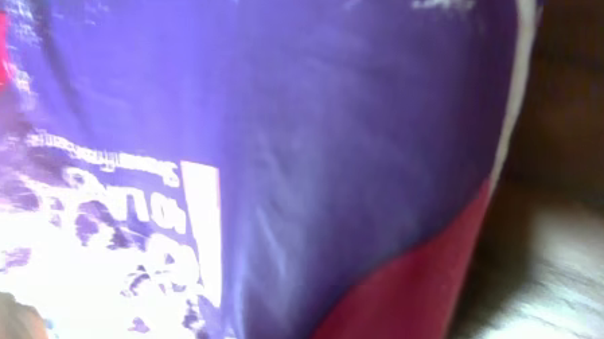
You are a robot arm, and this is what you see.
| spatial distance the surface at 553,32 to the surface at 597,132 (cm) | 2 |
| the surface at 584,35 distance from lens (cm) | 7 |
| range to the surface at 506,213 (cm) | 9 |
| the surface at 597,132 depth (from camera) (cm) | 8 |
